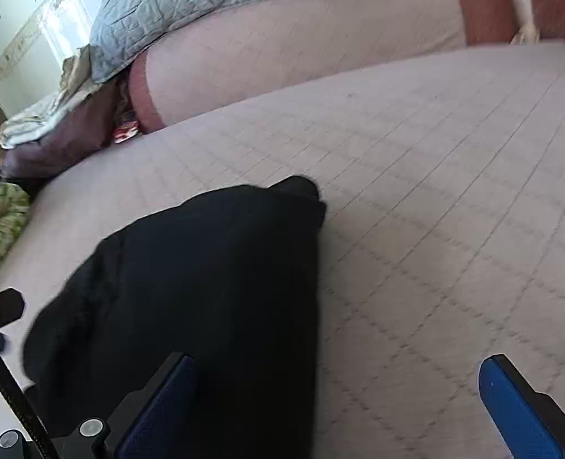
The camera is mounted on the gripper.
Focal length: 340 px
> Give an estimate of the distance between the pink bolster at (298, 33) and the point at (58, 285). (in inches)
20 in
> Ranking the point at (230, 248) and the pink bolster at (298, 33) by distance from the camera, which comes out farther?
the pink bolster at (298, 33)
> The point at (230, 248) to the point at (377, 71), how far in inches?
16 in
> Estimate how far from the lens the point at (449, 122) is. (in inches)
11 in
